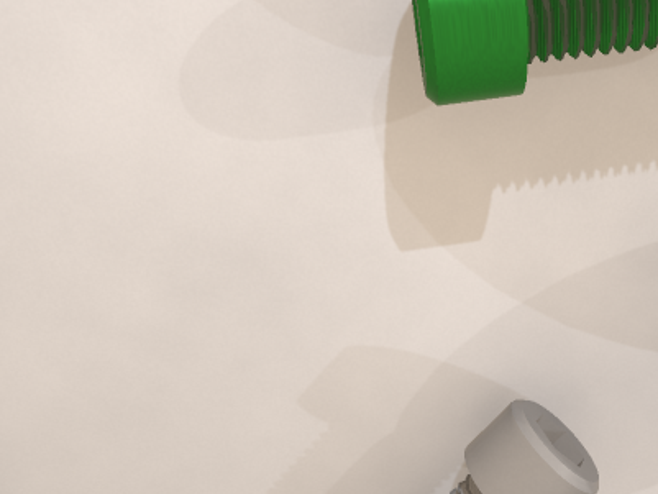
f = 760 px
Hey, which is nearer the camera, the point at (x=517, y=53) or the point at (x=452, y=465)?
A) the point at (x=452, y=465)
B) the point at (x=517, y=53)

B

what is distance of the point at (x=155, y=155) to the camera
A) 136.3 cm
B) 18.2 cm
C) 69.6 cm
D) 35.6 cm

B

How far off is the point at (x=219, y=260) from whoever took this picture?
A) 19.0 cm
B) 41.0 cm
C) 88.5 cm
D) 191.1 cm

A

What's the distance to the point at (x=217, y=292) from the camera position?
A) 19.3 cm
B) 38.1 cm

A

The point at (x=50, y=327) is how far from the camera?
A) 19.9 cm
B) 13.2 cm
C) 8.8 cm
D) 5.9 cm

A

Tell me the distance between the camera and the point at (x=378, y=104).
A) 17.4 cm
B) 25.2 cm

A

